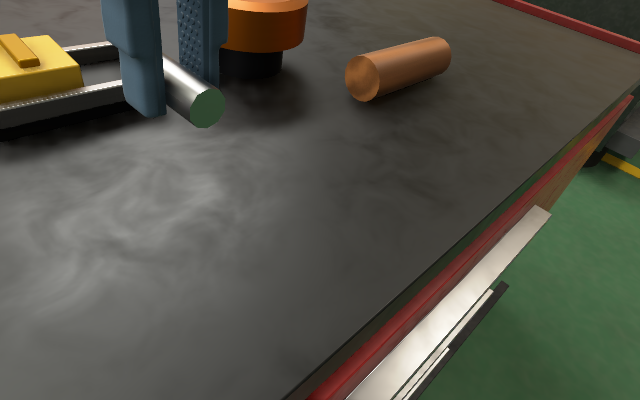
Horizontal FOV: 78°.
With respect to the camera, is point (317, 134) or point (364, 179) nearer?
point (364, 179)

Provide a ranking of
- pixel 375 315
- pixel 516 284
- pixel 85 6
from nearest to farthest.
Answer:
pixel 375 315 → pixel 85 6 → pixel 516 284

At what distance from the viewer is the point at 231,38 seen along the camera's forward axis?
1.458ft

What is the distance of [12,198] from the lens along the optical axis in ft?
0.977

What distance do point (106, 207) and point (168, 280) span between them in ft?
0.292

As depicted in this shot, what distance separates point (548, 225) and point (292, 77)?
65.59 inches

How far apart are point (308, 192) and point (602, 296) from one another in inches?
63.94

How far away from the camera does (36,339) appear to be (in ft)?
0.736

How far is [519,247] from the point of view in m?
0.534

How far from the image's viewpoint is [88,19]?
0.562m

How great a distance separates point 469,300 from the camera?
1.487 feet

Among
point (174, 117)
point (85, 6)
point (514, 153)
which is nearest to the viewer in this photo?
point (174, 117)

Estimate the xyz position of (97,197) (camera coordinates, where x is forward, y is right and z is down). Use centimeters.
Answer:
(31.2, -17.6, -0.2)

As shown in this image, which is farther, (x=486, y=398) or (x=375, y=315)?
(x=486, y=398)

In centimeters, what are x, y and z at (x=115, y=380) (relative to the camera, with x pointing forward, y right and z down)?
(21.5, -11.1, 9.8)

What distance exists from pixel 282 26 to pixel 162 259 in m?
0.305

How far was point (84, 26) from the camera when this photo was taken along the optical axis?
1.781 ft

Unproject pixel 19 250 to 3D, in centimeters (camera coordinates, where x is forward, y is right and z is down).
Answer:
(26.6, -20.2, 3.4)

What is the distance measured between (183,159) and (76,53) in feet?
0.625

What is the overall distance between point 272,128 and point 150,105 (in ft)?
0.834

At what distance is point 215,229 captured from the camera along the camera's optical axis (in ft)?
1.007

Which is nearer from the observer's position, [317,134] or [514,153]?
[317,134]

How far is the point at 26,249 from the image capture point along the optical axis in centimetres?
26.7
